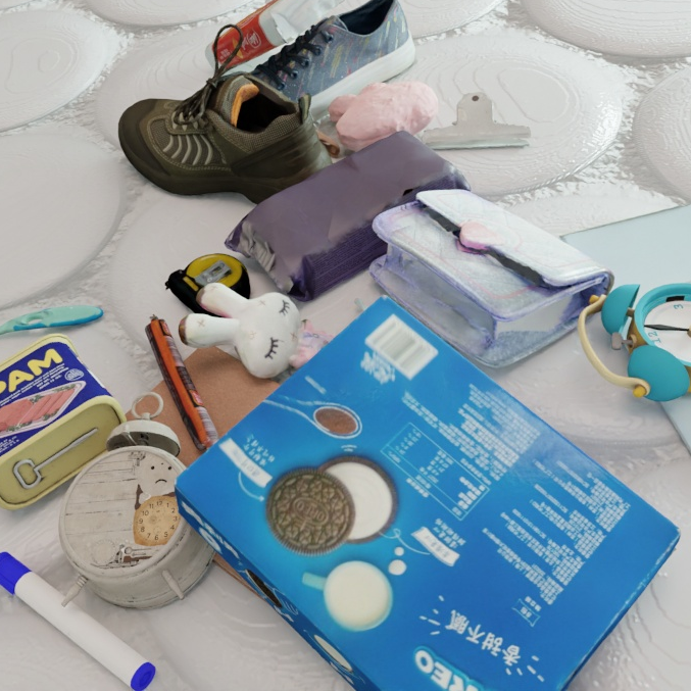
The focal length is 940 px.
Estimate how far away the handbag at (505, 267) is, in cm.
74.0
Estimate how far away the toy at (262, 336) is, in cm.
73.3
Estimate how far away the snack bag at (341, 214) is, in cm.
81.4
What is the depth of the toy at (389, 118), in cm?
91.8
